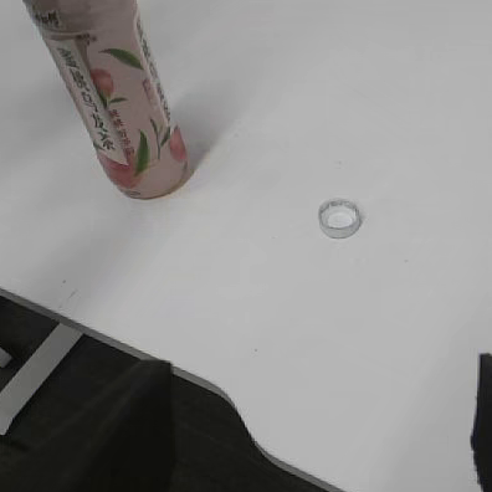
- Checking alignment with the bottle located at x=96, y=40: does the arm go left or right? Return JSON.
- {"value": "left"}
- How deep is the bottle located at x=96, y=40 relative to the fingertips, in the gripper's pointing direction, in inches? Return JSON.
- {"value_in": 10.9}
